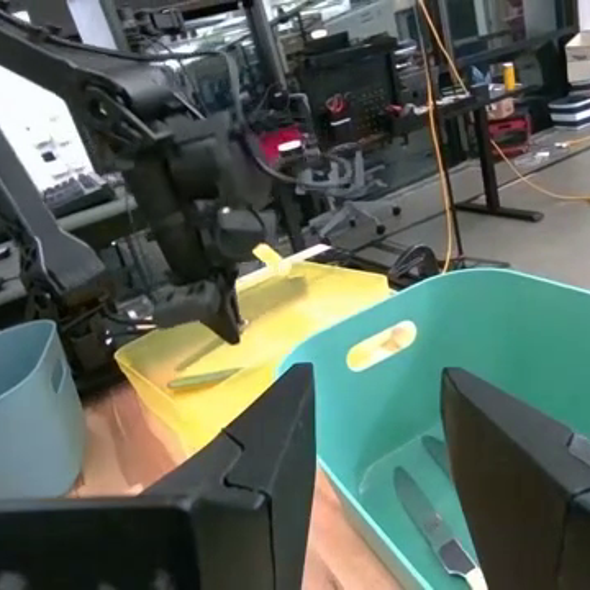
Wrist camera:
**Is the green-handled knife at (459, 566) beyond where the jaws end up after a 30 centimeters advance along their pointing direction?
A. No B. Yes**
A.

**Is the green-handled knife at (459, 566) leftward or rightward of the gripper?
A. left B. right**
B.

**Operator here: in the gripper camera, should I jog up or down to aim at the green-handled knife at (459, 566)?
A. up B. down**
B.

